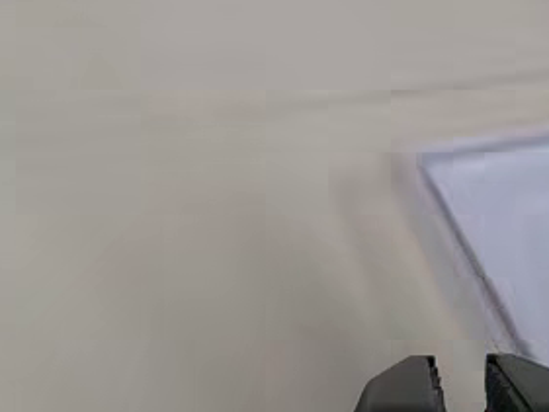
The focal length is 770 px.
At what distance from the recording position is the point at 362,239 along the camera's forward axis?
221mm

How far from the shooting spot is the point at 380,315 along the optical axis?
0.202 metres

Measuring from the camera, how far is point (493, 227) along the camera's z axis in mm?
225

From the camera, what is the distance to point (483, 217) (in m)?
0.228

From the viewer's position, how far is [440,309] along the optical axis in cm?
20.4

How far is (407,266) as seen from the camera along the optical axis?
8.44 inches

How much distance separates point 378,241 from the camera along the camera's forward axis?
0.725 feet

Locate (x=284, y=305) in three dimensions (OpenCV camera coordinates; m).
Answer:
(0.003, 0.027, 0.205)

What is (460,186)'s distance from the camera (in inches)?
9.36

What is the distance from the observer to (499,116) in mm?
263
